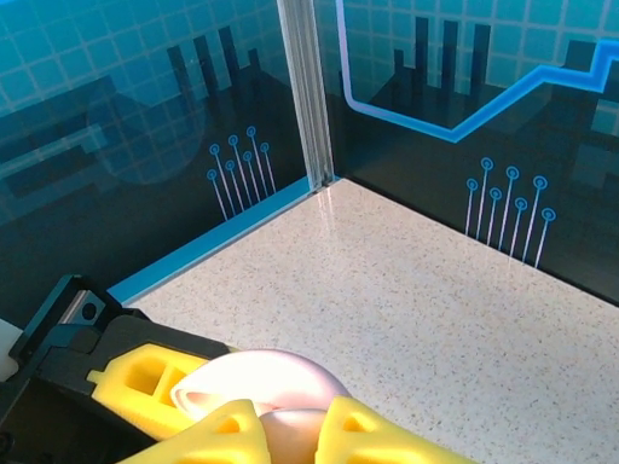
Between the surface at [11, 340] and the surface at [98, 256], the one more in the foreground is the surface at [11, 340].
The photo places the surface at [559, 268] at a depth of 0.625 m.
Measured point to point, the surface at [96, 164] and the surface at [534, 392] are 0.627 m apart.
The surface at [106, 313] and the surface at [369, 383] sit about 0.428 m from each other.
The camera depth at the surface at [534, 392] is 0.505 m.
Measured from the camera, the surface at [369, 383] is 0.540 m away.
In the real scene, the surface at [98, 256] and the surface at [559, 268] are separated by 0.660 m, point to point.
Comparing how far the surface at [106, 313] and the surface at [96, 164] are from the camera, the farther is the surface at [96, 164].
